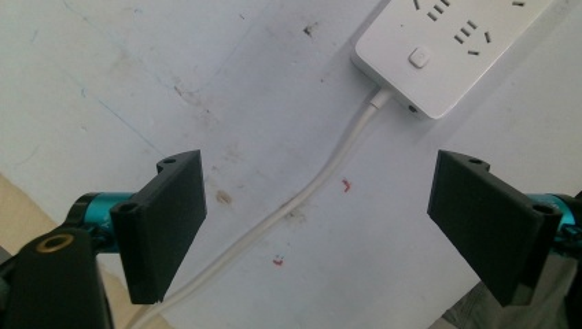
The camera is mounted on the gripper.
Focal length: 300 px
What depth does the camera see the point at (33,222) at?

I'd say 30.7cm.

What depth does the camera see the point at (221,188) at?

I'd say 27.6cm.

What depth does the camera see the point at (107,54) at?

I'd say 27.3cm.

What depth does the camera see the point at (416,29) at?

I'd say 21.5cm.

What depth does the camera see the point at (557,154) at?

I'd say 24.0cm.

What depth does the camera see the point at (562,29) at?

I'd say 23.1cm.

